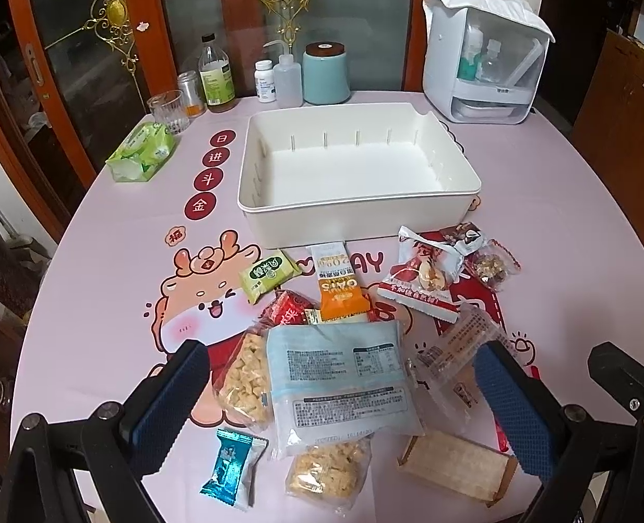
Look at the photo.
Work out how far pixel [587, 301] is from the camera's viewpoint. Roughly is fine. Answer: 14 inches
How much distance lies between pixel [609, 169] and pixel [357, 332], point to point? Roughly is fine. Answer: 89 inches
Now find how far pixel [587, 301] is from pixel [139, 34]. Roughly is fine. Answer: 42 inches
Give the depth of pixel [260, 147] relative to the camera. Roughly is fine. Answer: 21 inches
